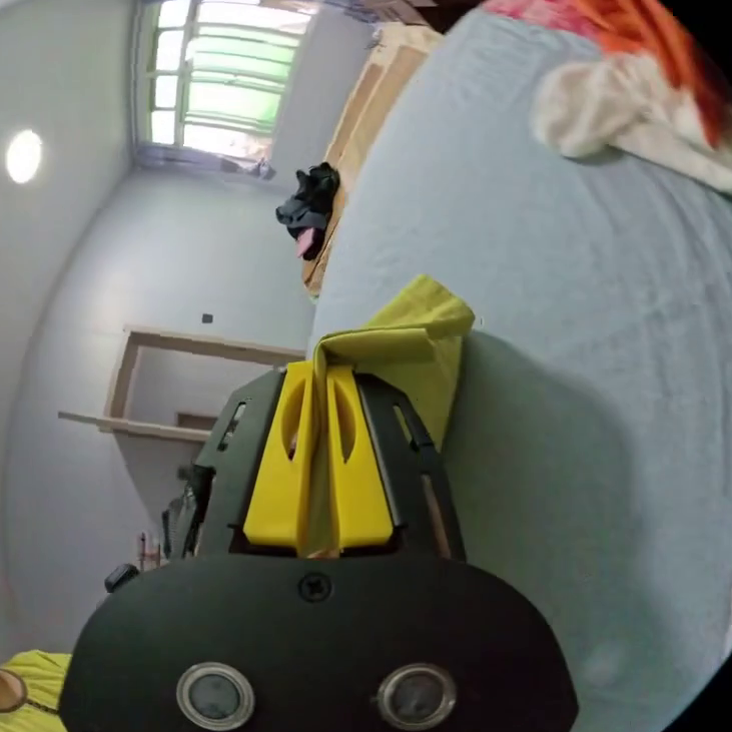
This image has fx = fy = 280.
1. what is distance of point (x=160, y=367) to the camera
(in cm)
Around 289.9 centimeters.
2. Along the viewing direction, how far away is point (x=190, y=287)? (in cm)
Depth: 313.3 centimeters.
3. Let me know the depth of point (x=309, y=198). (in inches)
107.4 inches, roughly.
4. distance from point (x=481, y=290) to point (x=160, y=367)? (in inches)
approx 145.7 inches
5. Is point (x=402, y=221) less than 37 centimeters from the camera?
no
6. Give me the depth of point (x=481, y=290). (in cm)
Around 42.8 centimeters.
